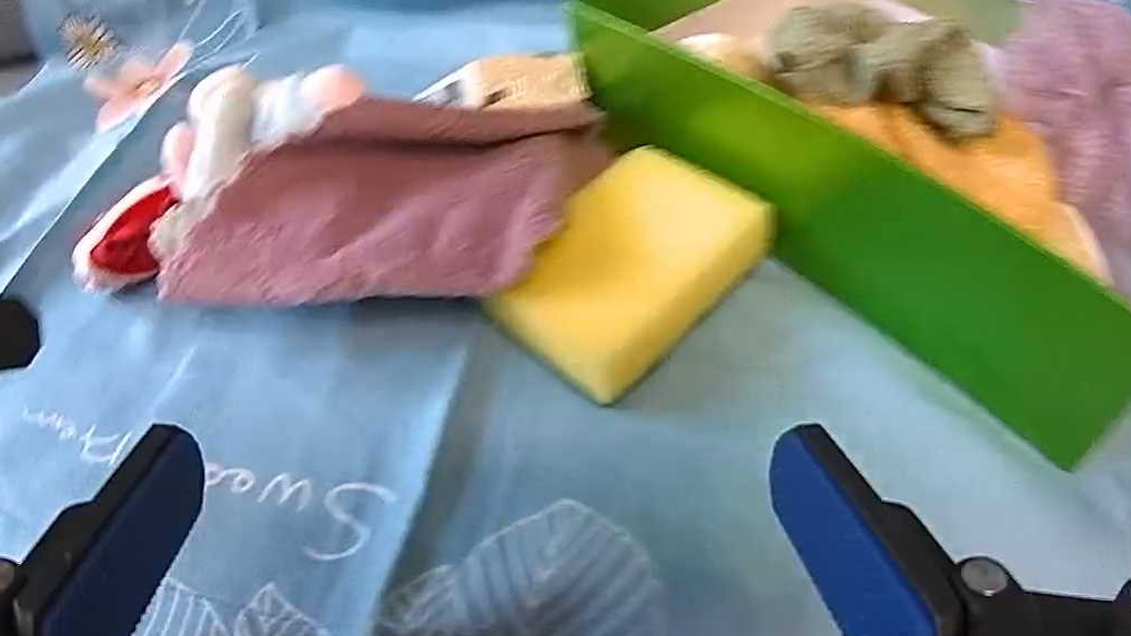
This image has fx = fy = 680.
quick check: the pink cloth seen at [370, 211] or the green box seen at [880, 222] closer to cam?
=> The green box sits closer.
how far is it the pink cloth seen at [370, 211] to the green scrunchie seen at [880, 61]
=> Around 19.4 cm.
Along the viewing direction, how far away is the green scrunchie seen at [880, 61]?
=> That's 21.6 cm.
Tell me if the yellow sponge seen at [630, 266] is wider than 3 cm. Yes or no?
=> yes
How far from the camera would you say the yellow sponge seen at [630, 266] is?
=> It's roughly 22.0 cm from the lens.
